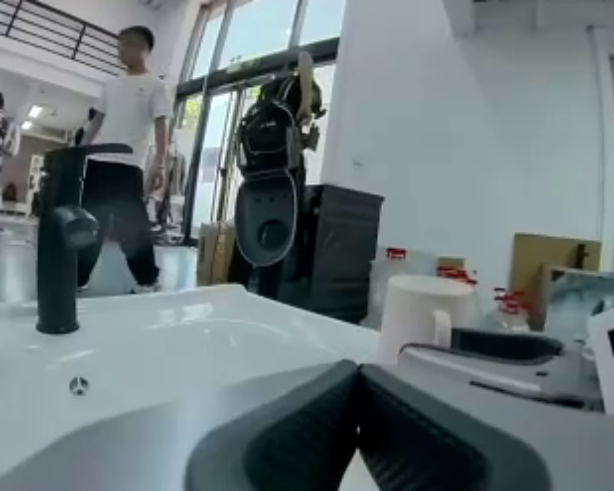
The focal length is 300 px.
Question: Give me the depth of point (350, 193).
Answer: 1.76 metres

Question: Find the real distance, not the image one, between point (350, 193) and point (543, 299).
Answer: 1.31 metres

Question: At what distance from the camera does point (215, 213) appear?
Answer: 4.22 metres

Question: Which one is more in the foreground, point (283, 54) or point (527, 201)?
Answer: point (527, 201)

Question: what is distance of point (543, 299) to the camera
Answer: 1.40 metres

